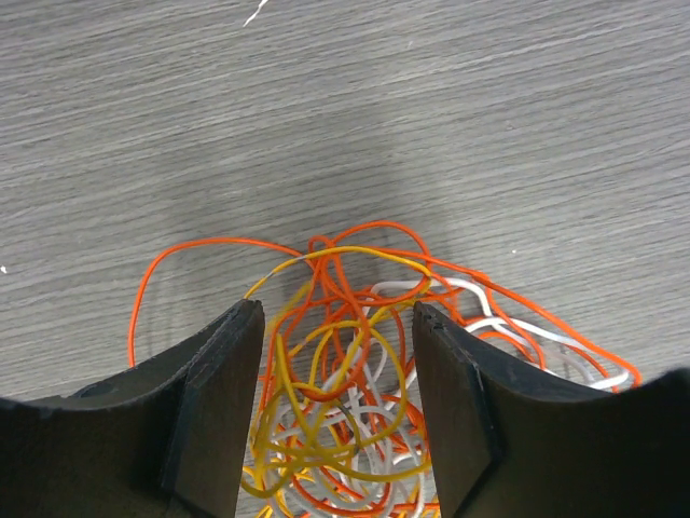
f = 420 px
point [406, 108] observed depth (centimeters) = 17.4
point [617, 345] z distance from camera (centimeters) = 17.7
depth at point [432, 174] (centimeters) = 17.5
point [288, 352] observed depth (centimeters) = 17.7
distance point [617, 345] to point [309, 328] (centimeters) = 13.0
